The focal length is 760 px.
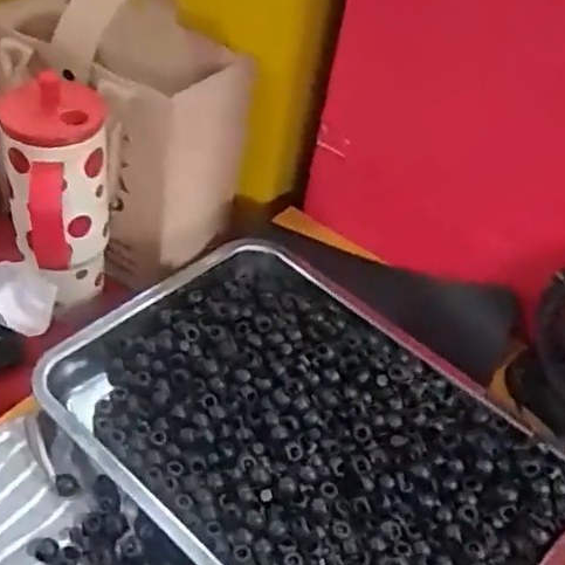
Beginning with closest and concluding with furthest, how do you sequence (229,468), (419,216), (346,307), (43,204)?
1. (229,468)
2. (43,204)
3. (346,307)
4. (419,216)

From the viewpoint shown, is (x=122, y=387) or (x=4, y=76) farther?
(x=4, y=76)

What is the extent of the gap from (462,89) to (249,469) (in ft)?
1.141

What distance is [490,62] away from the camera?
0.607 meters

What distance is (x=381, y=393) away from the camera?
22.17 inches

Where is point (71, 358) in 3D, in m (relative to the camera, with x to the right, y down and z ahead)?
(-0.157, 0.056, 0.547)

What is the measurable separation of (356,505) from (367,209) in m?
0.320

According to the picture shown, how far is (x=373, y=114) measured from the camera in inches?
27.02

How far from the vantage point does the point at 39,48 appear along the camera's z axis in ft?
2.136

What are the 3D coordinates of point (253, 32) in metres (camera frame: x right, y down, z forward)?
(-0.036, -0.288, 0.905)

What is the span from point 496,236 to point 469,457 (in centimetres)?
23.0

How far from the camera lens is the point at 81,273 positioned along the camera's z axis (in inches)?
26.69

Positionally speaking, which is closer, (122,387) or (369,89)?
(122,387)

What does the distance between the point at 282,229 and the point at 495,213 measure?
7.52 inches

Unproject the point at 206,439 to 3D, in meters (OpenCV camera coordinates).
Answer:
(-0.053, 0.110, 0.521)

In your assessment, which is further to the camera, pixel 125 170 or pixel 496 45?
pixel 125 170

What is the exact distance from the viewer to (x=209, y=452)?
51.8 centimetres

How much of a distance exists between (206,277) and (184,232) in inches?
4.10

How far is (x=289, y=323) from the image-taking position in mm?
584

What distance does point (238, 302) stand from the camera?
1.966ft

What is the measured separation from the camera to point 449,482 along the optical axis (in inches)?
20.97

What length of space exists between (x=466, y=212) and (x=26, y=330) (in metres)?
0.409

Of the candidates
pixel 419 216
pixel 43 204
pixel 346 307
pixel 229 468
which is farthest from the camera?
pixel 419 216
